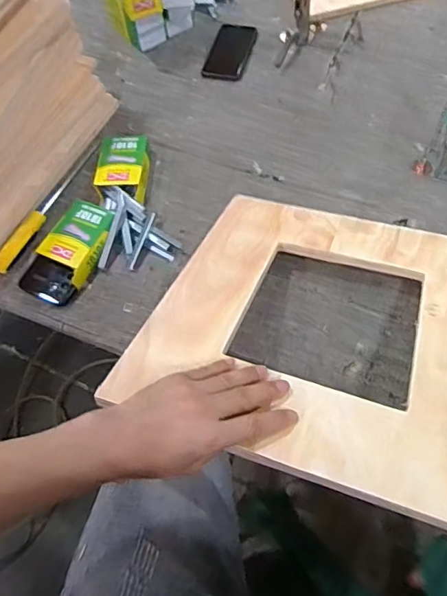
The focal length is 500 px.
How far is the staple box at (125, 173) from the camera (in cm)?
82.9
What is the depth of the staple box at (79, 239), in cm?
76.1
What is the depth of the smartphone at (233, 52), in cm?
100.6
